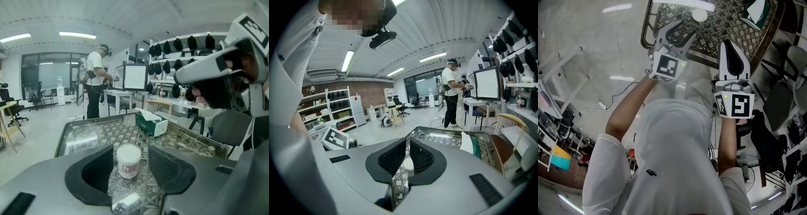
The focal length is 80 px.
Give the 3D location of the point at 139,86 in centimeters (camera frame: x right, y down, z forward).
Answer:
(8.5, -35.0, 130.8)

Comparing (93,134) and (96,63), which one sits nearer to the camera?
(93,134)

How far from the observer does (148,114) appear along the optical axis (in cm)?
39.0

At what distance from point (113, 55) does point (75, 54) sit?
2.056m

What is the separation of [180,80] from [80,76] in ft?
4.722

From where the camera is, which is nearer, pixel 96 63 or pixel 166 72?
pixel 96 63

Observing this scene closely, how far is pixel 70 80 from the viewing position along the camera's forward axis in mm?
3288

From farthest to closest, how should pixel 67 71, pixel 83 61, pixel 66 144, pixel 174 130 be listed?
pixel 67 71 → pixel 83 61 → pixel 174 130 → pixel 66 144

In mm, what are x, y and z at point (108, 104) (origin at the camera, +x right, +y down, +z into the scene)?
(-606, -84, 1868)

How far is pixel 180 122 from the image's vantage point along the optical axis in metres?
1.047

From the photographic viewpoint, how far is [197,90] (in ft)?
0.399

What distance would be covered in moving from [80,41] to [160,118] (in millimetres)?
4526

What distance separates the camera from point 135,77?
1293 mm

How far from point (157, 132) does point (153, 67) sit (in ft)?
5.334

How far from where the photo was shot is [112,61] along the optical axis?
409.8 centimetres

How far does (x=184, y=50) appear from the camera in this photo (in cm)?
119.8

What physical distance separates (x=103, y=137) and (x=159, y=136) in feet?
0.874

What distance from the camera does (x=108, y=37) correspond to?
2.555 metres

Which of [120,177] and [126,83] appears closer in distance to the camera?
[120,177]

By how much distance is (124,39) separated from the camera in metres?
2.757

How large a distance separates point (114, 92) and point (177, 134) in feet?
3.949

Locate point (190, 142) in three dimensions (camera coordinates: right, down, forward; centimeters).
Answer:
(27.8, 16.9, 33.5)

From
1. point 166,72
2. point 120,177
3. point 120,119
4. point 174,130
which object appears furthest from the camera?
point 166,72
